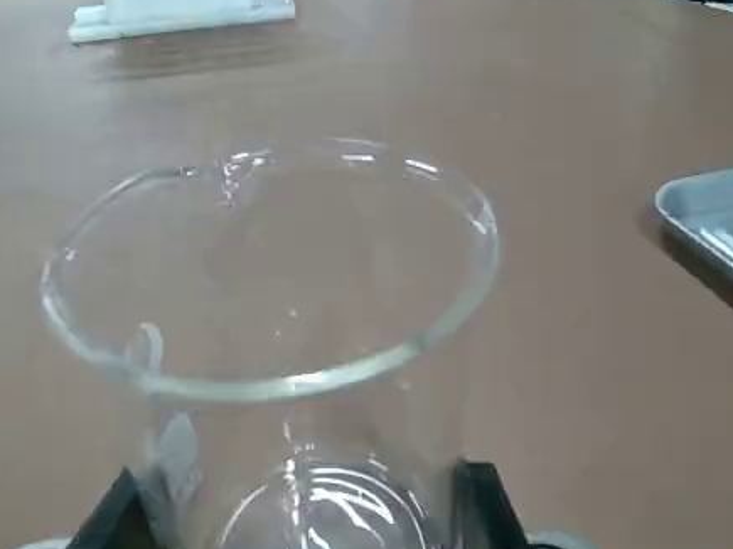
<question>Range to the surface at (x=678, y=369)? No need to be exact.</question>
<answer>about 22 cm</answer>
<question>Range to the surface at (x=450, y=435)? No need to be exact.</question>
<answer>about 20 cm</answer>
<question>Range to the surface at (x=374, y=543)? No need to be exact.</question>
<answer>about 17 cm</answer>
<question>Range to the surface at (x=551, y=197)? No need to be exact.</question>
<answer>about 32 cm</answer>
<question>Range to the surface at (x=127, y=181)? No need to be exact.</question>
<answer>about 36 cm</answer>
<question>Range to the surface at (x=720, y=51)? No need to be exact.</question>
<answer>about 49 cm</answer>
